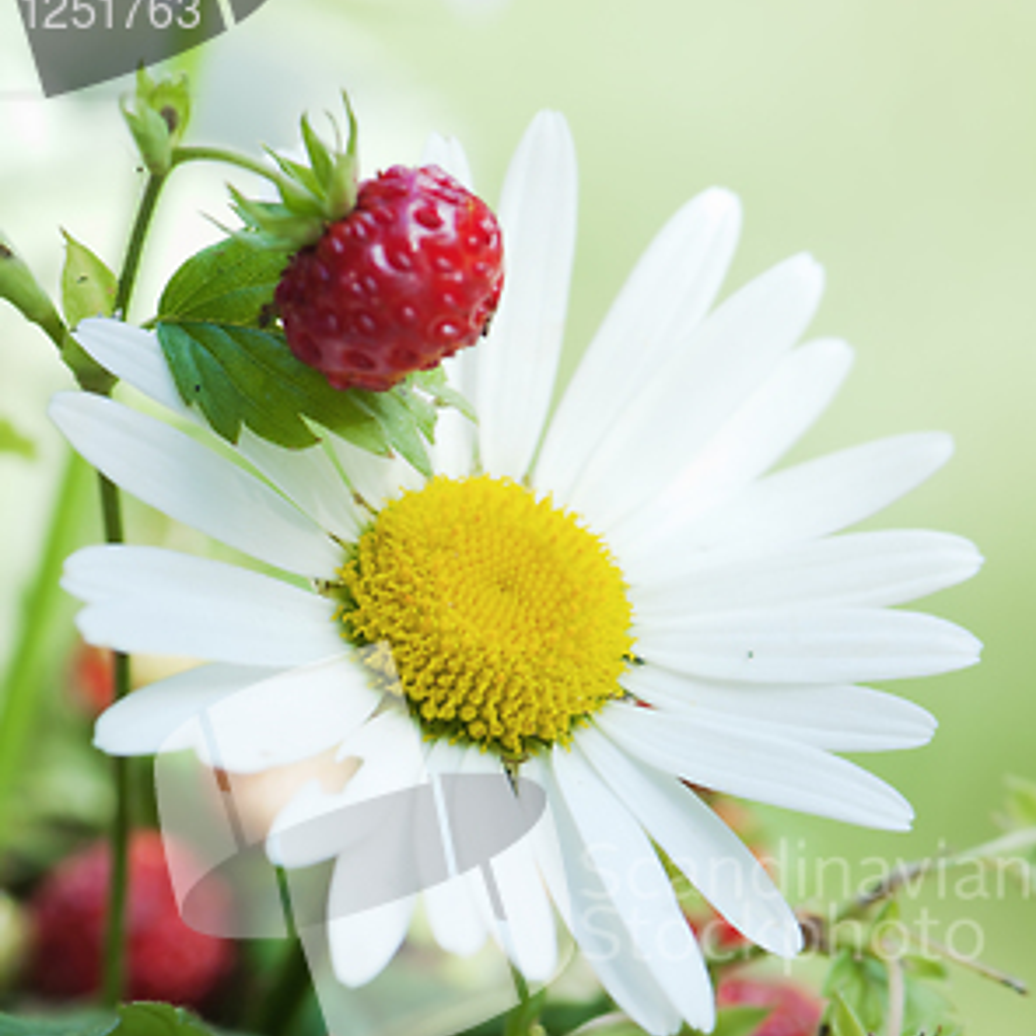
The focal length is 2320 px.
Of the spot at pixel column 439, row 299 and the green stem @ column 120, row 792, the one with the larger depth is the green stem @ column 120, row 792.
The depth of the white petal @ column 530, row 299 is 5.3 inches.
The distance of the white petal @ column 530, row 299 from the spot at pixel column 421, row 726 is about 1.1 inches.
